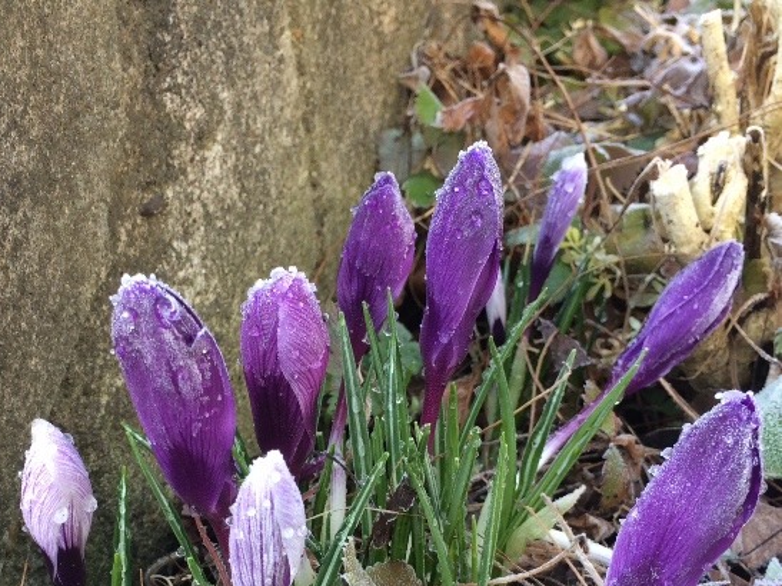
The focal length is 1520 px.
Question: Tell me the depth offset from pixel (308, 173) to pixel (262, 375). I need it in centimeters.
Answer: Roughly -13.8 cm

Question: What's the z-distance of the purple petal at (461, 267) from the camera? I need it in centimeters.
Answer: Roughly 32.7 cm

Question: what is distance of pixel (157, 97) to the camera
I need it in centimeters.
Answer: Roughly 38.3 cm

